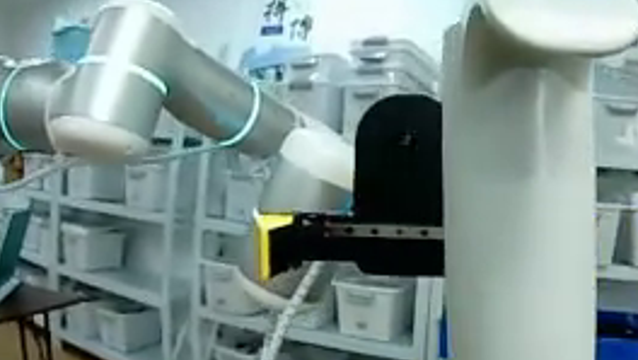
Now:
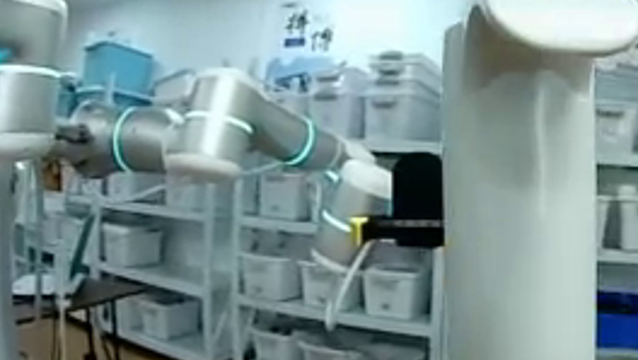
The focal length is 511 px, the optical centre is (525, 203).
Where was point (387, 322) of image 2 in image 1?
[363, 343]
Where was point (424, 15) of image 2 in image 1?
[413, 3]
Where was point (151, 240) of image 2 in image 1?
[112, 242]
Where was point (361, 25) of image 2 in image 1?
[345, 12]
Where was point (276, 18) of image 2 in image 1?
[254, 4]
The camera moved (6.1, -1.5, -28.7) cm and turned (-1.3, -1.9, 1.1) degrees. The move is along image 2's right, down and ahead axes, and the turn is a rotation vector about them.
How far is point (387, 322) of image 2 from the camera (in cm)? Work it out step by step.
In image 1: (363, 343)
Lens distortion: too large to triangulate
Depth by eye ≈ 227.2 cm
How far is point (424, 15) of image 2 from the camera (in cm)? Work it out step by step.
In image 1: (413, 3)
Lens distortion: too large to triangulate
Depth by eye ≈ 284.5 cm
